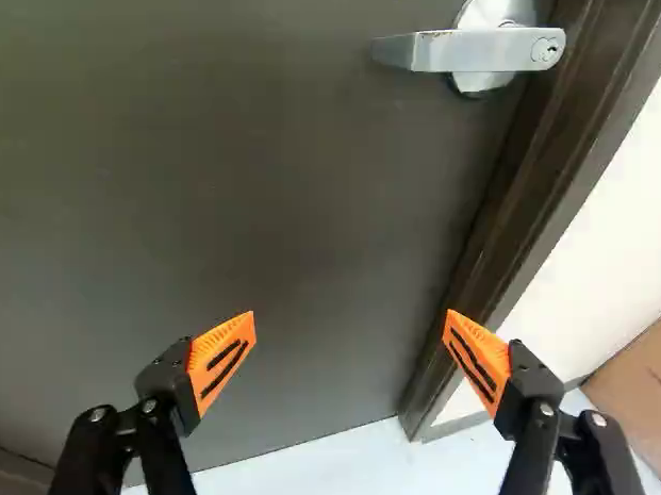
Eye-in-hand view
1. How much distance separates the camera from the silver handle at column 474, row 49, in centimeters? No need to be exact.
It's roughly 17 cm from the lens.
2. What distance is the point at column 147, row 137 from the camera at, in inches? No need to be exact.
Roughly 9 in from the viewpoint.
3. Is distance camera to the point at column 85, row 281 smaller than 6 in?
no
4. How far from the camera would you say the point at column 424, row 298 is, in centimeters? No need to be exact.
That's 45 cm.
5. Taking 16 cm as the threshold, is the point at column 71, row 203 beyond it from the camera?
yes
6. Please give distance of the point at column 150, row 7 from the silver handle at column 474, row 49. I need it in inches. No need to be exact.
Just about 9 in.
